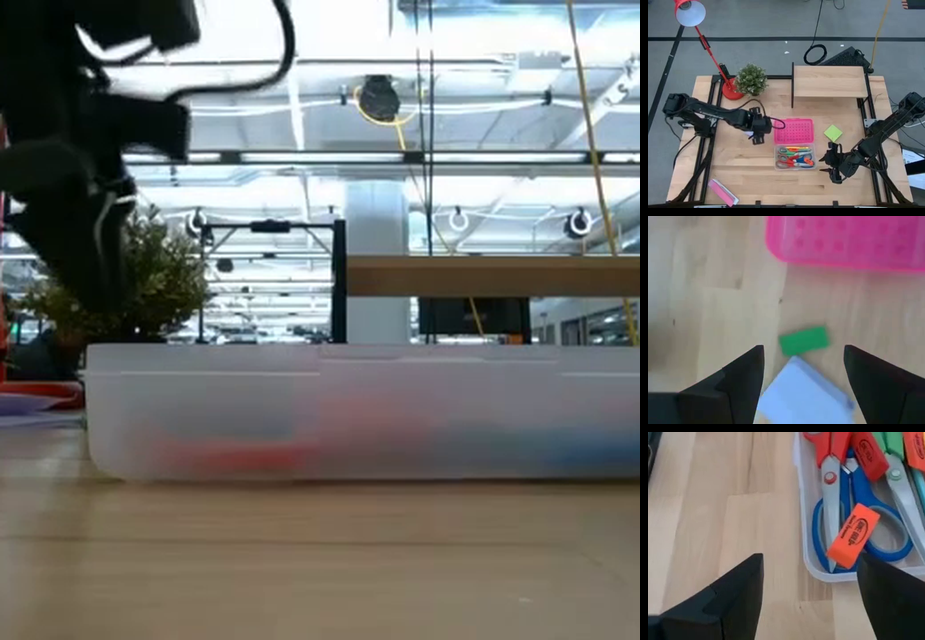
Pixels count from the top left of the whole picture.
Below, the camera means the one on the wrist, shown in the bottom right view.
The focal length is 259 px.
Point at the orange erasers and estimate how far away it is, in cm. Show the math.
Position in the image: (852, 536)
Opposite edges: (841, 528), (865, 543)
Size in pixels = √((865 - 841)² + (543 - 528)²) = 28 px
Actual size ≈ 2.0 cm
Depth = focal length × actual size / size in pixels = 259 × 2.0 / 28 = 18.5 cm
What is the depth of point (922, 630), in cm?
6.4
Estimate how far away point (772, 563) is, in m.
0.214
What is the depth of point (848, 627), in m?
0.184
